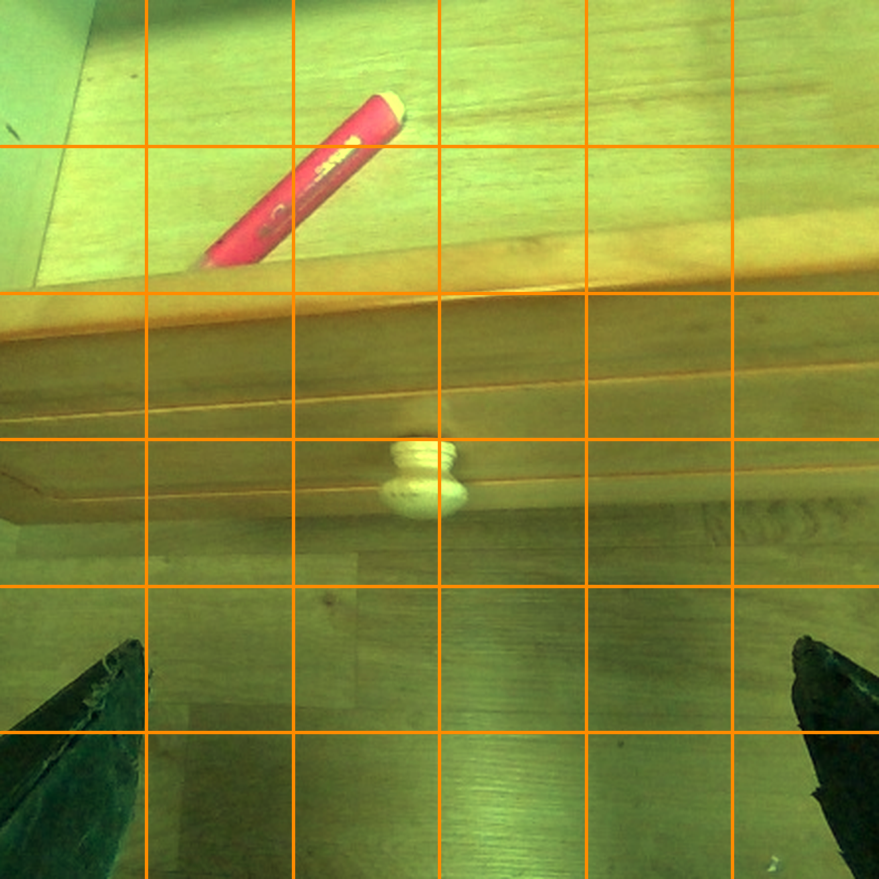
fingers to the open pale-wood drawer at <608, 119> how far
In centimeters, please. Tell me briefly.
Looks like 26.6 centimetres.
